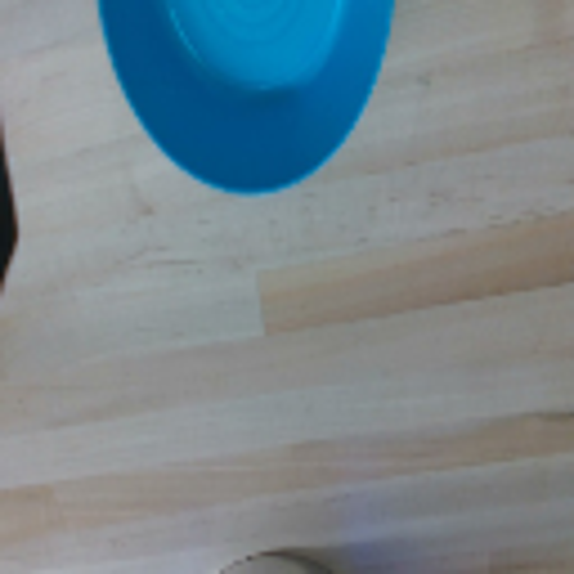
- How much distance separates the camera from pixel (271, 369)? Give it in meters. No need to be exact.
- 0.35 m
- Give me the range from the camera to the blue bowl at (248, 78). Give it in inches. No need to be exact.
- 11 in
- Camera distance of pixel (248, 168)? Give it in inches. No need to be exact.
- 10 in
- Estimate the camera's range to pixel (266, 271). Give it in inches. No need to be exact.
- 13 in
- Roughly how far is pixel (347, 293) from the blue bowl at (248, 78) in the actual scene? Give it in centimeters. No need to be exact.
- 11 cm
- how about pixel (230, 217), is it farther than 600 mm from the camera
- no
